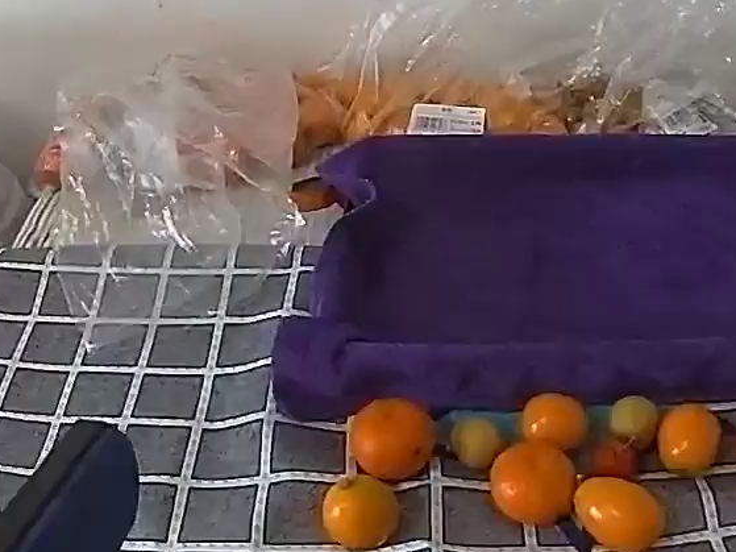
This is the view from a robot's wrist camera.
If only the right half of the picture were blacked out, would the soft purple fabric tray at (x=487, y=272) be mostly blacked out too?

yes

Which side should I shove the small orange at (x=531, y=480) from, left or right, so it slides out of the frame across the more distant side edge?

right

